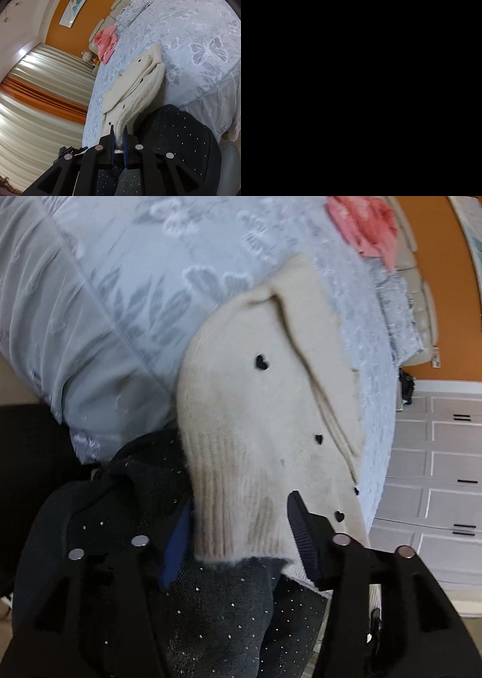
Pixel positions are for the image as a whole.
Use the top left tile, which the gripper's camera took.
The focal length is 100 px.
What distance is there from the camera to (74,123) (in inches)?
60.91

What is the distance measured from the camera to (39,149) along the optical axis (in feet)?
3.177

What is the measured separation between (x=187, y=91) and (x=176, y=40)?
260mm

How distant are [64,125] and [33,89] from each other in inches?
35.06

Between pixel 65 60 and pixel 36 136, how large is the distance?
6.300ft

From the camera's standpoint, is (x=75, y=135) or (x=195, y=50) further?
(x=75, y=135)

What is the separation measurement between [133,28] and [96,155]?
1313mm

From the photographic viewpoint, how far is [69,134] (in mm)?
1400

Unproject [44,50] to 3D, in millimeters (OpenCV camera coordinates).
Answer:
(-2001, -1302, 1857)

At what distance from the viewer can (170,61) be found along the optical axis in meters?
0.335

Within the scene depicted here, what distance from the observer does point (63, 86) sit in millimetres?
1766

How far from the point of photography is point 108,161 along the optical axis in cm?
6.7

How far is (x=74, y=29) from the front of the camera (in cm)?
183.0

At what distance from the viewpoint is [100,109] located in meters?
0.798

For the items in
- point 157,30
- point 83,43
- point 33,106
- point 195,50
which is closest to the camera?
point 195,50

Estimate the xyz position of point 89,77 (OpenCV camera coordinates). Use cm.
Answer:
(-75.5, -49.8, 230.8)

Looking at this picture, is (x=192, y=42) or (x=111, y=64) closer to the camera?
(x=192, y=42)
